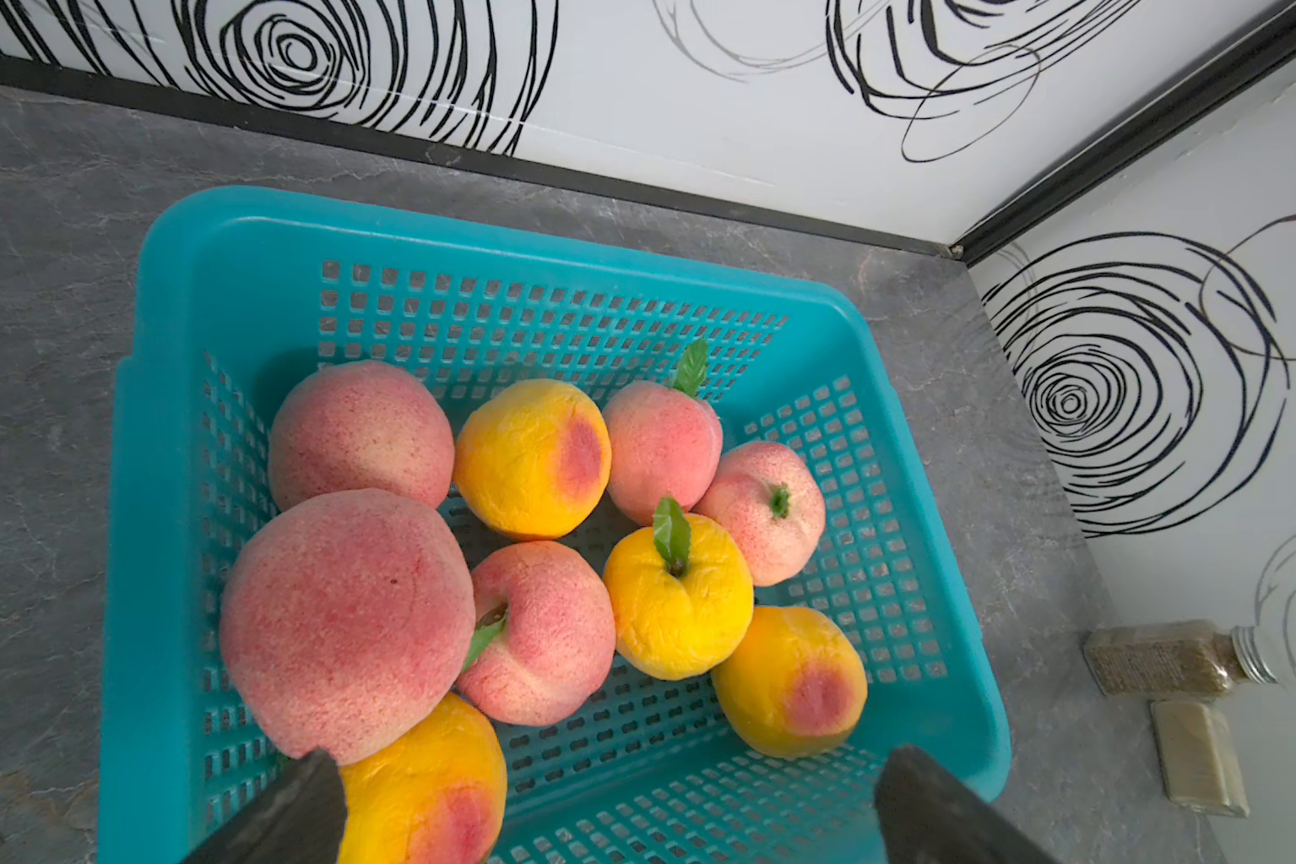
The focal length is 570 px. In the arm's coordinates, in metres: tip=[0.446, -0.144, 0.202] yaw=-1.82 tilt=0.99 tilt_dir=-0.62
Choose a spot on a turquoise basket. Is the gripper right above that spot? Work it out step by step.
Turquoise basket: at (506, 237)
Spot straight below the gripper: (432, 750)
Offset right in the image ≈ -0.001 m
Offset up in the image ≈ 0.181 m
Image right, in the arm's axes = (cos(yaw), sin(yaw)) = (cos(-1.82), sin(-1.82)) = (-0.247, -0.969)
Image up, in the arm's axes = (-sin(yaw), cos(yaw)) = (0.969, -0.247)
Move = offset right * image right + offset up * image up = -0.001 * (-0.247, -0.969) + 0.181 * (0.969, -0.247) = (0.176, -0.044) m
Target = tip + move = (0.446, -0.144) + (0.176, -0.044) = (0.622, -0.188) m
Distance to move = sqrt(0.176^2 + (-0.044)^2) = 0.181 m
Lined up (within 0.02 m)? 0.181 >= 0.02, so no
